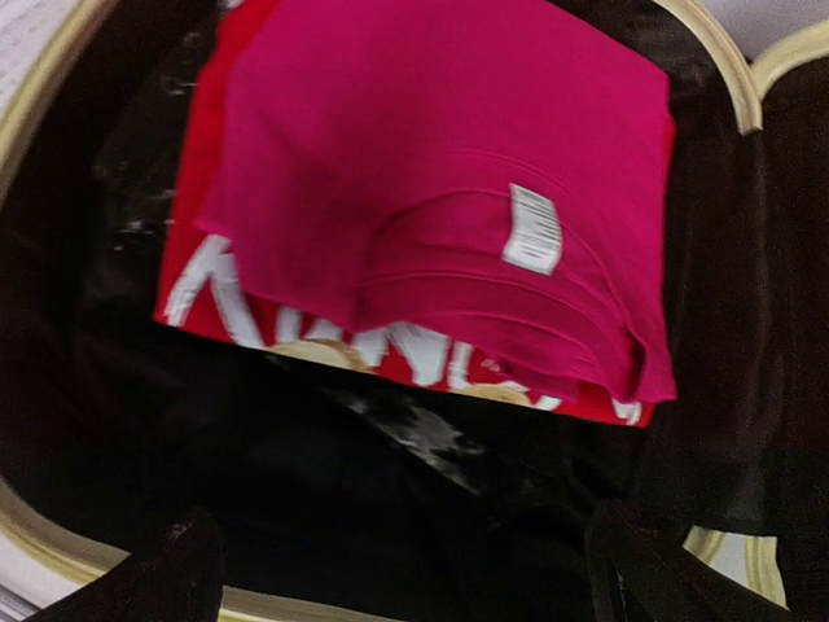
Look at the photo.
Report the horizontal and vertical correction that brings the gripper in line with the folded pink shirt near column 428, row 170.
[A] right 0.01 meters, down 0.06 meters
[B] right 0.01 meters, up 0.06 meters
B
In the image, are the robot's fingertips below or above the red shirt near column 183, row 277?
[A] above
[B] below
B
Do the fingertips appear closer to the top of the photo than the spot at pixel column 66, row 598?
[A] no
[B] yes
B
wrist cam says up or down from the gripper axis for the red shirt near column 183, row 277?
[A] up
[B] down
A
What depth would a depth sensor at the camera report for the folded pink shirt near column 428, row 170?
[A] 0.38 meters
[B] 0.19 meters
B
